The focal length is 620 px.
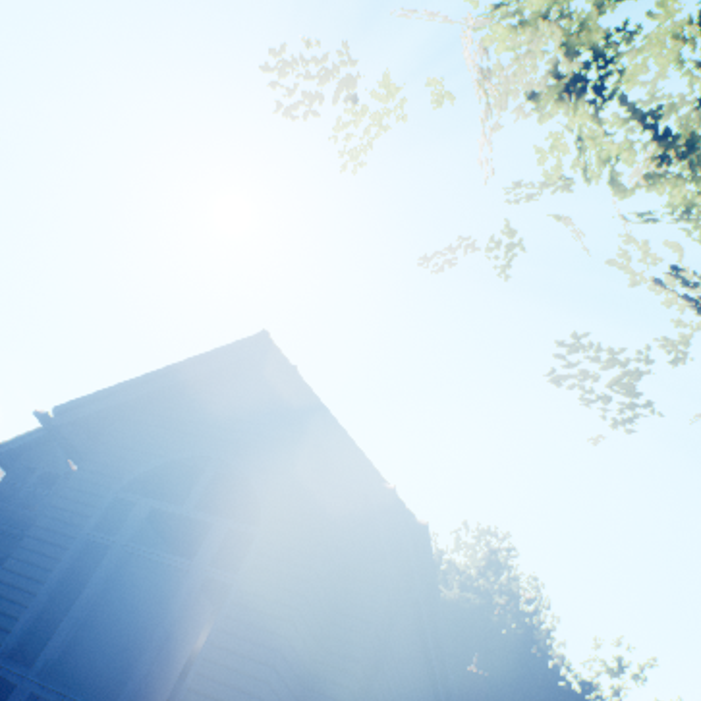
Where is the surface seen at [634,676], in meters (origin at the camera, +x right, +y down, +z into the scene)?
(19.06, 22.22, 40.59)

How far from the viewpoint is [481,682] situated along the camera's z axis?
15.5 m

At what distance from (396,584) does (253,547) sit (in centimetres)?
227

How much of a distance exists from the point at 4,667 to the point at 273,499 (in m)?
3.62

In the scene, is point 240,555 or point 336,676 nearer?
point 336,676

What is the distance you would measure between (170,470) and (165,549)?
3.39 m

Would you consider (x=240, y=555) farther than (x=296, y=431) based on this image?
Yes

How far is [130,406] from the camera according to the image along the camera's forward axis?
9.30 meters

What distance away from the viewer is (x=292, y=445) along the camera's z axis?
8.47m

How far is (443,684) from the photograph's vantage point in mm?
11530

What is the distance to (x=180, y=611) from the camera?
22.8 feet

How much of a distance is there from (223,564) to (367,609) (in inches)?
173

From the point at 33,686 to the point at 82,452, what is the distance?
3.62m

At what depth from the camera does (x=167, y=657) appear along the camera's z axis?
39.1 ft

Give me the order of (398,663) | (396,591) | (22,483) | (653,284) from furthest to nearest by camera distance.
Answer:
(22,483)
(398,663)
(396,591)
(653,284)

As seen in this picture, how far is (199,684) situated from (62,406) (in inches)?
185

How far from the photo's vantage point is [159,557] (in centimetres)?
753

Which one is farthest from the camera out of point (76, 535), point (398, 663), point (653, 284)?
point (398, 663)

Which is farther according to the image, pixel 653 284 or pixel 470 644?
pixel 470 644

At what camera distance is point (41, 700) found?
8959 mm

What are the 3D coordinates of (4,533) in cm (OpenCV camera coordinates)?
(-929, 498, 1579)

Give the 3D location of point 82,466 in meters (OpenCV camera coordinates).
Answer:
(-3.99, 1.76, 8.86)

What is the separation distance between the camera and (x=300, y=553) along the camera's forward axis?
7196 mm
